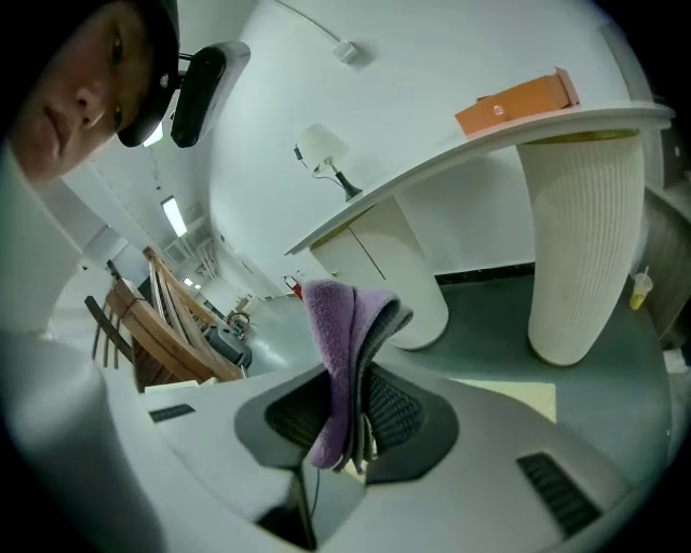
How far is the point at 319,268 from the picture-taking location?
1.71 meters

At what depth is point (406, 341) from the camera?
73.6 centimetres

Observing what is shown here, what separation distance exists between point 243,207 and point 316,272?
3.851 feet

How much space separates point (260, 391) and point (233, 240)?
331.8 cm

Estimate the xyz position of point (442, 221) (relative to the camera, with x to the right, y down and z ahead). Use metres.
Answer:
(0.479, -0.290, 0.723)

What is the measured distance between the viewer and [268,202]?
134.3 cm

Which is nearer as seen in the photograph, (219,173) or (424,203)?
(424,203)

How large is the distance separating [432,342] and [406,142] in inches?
37.36

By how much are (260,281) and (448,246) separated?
3652mm

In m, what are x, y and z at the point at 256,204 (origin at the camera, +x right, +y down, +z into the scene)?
(-0.922, -0.770, 1.459)

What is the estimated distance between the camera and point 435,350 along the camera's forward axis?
0.71 metres

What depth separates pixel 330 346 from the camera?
3.74 inches

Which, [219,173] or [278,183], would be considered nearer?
[278,183]

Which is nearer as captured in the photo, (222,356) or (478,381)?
(478,381)

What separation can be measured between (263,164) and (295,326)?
66.73 inches

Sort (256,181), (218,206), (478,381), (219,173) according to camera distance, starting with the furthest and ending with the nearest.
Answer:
(218,206)
(219,173)
(256,181)
(478,381)

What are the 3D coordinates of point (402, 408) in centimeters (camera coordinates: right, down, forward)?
(2.6, 6.0, 6.2)

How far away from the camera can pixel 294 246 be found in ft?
1.58

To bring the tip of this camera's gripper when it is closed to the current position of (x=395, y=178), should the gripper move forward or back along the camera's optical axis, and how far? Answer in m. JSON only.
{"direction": "forward", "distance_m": 0.141}

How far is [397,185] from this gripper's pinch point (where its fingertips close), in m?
0.28

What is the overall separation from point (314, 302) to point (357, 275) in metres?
0.46

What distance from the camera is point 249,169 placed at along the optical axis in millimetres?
1137

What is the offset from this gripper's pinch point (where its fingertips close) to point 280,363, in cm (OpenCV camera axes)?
(-66.3, 79.5, 137.1)

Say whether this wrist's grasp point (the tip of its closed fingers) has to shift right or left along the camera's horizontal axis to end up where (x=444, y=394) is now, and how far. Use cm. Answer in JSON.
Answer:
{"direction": "right", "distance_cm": 5.0}

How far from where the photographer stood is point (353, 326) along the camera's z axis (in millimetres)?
100

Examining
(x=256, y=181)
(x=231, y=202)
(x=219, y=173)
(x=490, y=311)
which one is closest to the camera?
(x=490, y=311)

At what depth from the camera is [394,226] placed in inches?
19.74
